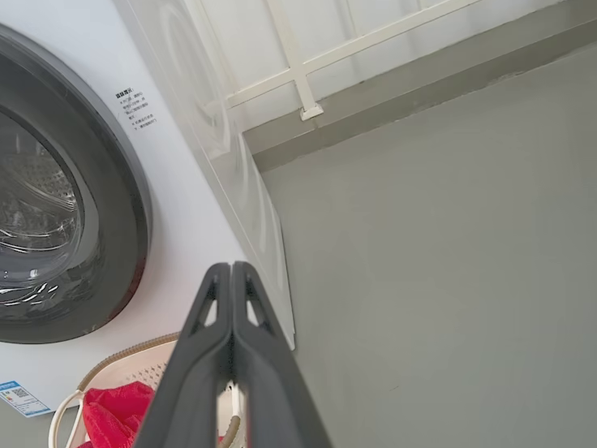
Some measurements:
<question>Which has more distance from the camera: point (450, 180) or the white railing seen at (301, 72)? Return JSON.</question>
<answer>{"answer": "white railing seen at (301, 72)"}</answer>
